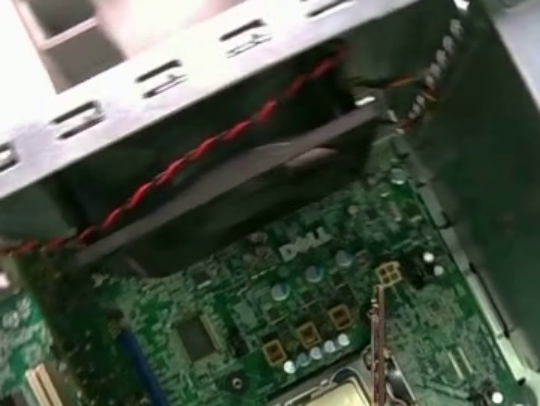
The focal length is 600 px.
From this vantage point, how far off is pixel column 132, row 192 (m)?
~0.162 meters.
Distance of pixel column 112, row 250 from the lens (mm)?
~159 millimeters.
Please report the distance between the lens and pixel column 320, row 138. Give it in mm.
~157 millimeters.
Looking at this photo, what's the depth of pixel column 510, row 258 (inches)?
~9.2 inches.
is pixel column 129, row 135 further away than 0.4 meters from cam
No.
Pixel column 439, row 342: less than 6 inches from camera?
No.
